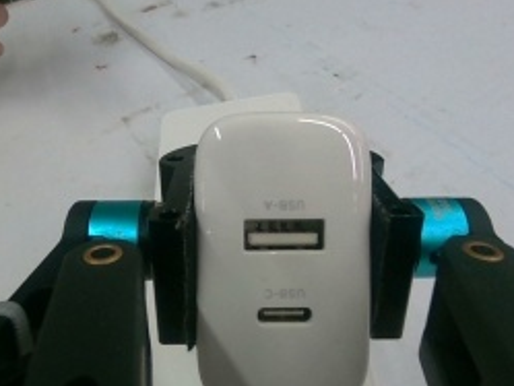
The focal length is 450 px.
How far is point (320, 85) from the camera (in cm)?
33.0
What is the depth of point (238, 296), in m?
0.085
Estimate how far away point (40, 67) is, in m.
0.420
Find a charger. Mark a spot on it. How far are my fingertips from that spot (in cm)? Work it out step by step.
Where the fingertips would meet: at (266, 231), depth ≈ 11.2 cm
Charger: at (281, 269), depth ≈ 8.4 cm
Ahead = object depth − fingertip depth = 8.4 − 11.2 = -2.8 cm
Right of the fingertips ≈ 0.1 cm
Down from the fingertips ≈ 0.5 cm
Straight-line distance = √(ahead² + right² + down²) = √((-2.8)² + 0.1² + 0.5²) = 2.8 cm
